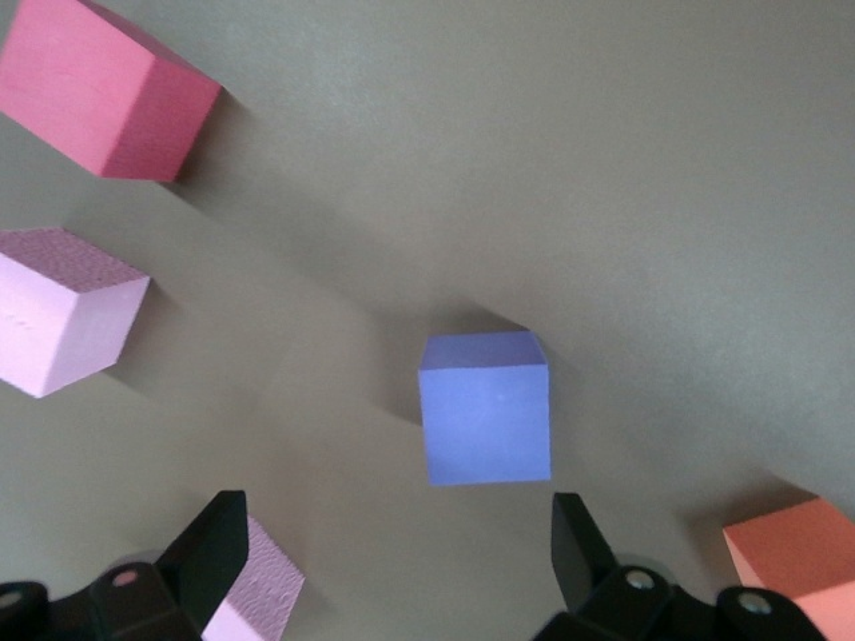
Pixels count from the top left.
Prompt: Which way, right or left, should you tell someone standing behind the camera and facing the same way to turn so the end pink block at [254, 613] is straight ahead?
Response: Left.

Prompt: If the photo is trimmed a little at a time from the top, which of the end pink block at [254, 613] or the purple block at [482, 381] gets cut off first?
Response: The purple block.

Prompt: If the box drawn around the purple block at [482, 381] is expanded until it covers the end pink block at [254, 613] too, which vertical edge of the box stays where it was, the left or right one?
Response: Right.

